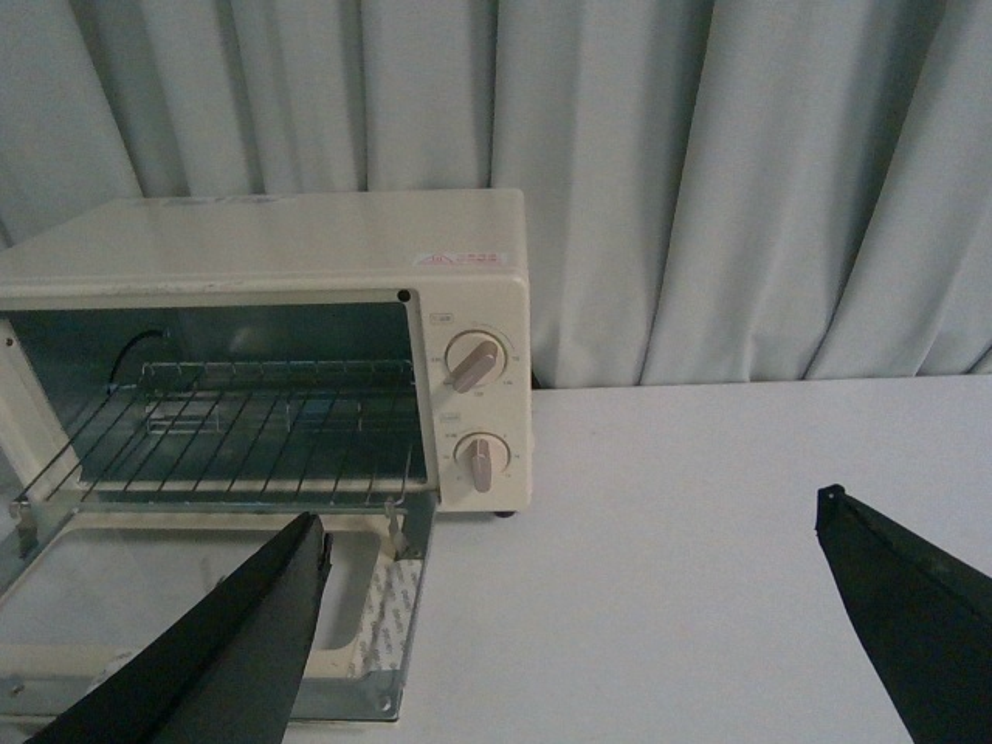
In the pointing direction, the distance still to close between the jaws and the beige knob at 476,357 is 23.8 cm.
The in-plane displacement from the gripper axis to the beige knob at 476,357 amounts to 2.0 cm left and 9.7 cm down.
